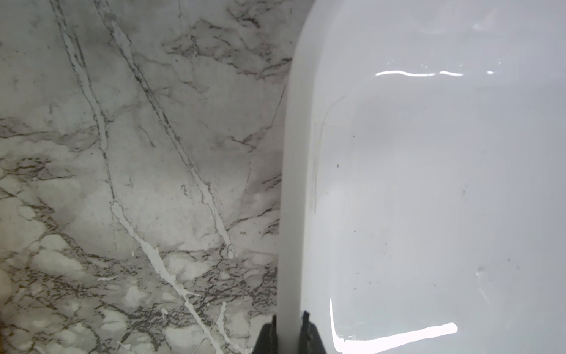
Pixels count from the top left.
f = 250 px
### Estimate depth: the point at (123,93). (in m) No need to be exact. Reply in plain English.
From the viewpoint of this photo, the point at (123,93) is 0.15 metres away.

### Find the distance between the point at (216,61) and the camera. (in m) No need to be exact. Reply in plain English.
The point at (216,61) lies at roughly 0.14 metres from the camera.

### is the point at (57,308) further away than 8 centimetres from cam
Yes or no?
yes

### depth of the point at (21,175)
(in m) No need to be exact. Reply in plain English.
Along the camera's viewing axis, the point at (21,175) is 0.16 metres out.

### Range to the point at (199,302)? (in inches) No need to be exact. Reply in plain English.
In this image, the depth of the point at (199,302) is roughly 6 inches.

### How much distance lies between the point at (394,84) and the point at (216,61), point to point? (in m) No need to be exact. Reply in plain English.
Between the point at (394,84) and the point at (216,61), the distance is 0.09 metres.

